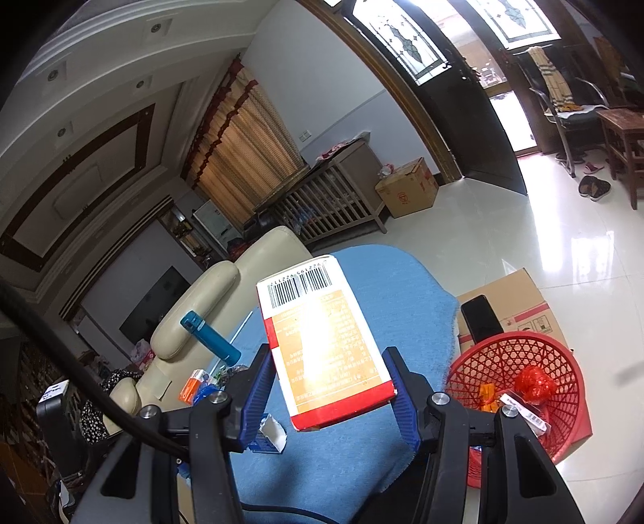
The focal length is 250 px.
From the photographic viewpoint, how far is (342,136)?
2409mm

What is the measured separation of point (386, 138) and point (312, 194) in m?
0.989

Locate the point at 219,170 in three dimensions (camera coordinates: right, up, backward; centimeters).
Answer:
(-184.7, 199.4, -369.2)

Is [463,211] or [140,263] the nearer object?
[463,211]

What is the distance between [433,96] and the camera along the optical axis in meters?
1.480

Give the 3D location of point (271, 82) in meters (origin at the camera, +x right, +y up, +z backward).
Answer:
(-0.649, 2.431, -2.181)

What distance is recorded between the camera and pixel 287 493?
0.891 feet

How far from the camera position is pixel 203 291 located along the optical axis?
3.055 feet

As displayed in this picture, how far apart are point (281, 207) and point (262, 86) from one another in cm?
165.6

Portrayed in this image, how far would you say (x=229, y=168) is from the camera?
3550 mm

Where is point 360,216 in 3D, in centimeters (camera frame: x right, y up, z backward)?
(33.5, 66.0, -230.3)

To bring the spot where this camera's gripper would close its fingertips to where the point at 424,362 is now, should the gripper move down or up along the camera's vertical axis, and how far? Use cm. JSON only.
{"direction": "down", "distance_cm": 7.6}

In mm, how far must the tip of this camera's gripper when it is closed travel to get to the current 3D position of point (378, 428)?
235

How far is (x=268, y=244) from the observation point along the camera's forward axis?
3.839 feet

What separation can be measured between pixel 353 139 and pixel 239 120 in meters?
1.753

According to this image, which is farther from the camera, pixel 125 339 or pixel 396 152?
pixel 125 339

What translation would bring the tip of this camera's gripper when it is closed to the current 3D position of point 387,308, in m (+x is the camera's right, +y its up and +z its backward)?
(0.121, -0.009, -0.352)

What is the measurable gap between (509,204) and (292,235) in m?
1.501

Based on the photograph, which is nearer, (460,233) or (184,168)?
(460,233)

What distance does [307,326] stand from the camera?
0.322ft

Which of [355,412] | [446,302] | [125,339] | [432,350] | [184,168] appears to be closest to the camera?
[355,412]

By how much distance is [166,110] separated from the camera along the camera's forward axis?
225.8cm

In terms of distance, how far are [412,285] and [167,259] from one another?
487.2 centimetres

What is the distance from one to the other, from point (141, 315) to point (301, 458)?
4.619 meters

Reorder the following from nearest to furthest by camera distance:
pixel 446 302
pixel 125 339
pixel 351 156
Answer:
pixel 446 302
pixel 351 156
pixel 125 339

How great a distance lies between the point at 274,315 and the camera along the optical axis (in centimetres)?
10.1

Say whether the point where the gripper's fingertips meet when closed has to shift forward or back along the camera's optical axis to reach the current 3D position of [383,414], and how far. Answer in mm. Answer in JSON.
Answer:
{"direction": "forward", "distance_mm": 174}
